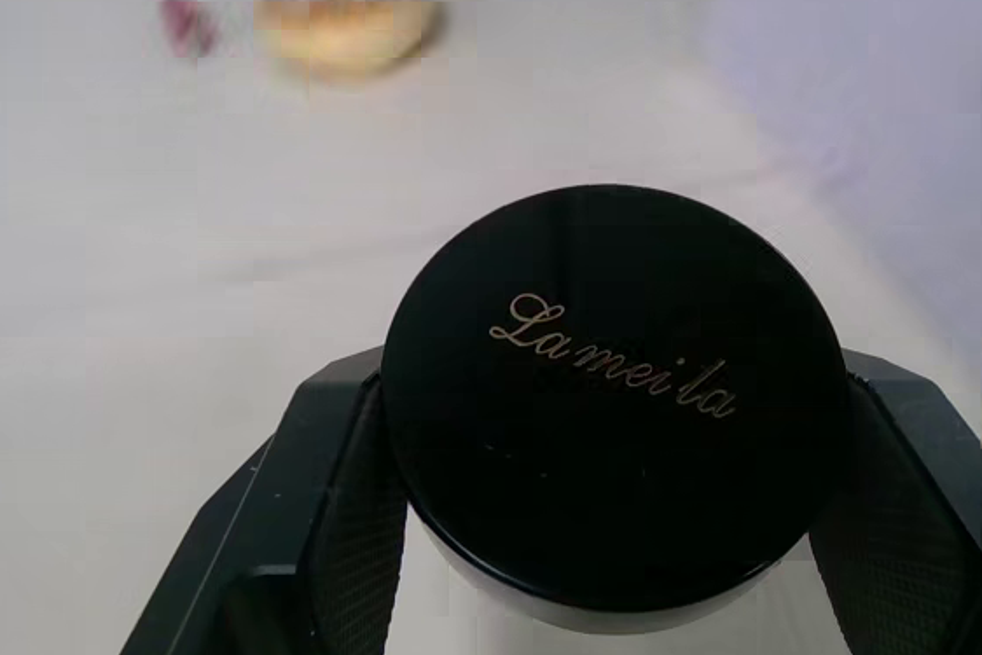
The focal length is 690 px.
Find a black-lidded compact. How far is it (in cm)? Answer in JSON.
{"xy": [615, 378], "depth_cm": 7.4}
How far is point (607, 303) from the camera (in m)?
0.078
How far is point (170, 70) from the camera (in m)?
0.333
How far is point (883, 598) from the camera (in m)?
0.069
